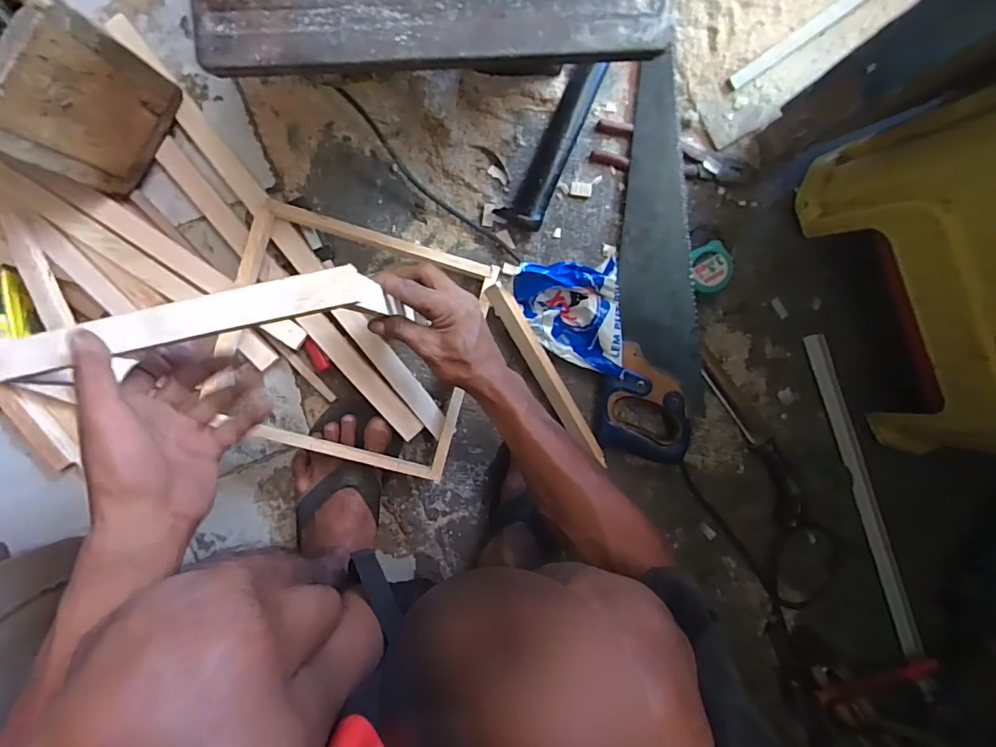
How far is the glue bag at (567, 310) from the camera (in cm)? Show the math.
Endpoints: (610, 257), (610, 375)
True span ≈ 14.0 cm
Span in pixels = 375 − 257 = 118 px
Focal length ≈ 480 px
Distance from the camera = focal length × true span ÷ span in pixels = 480 × 14.0 ÷ 118 = 56.9 cm
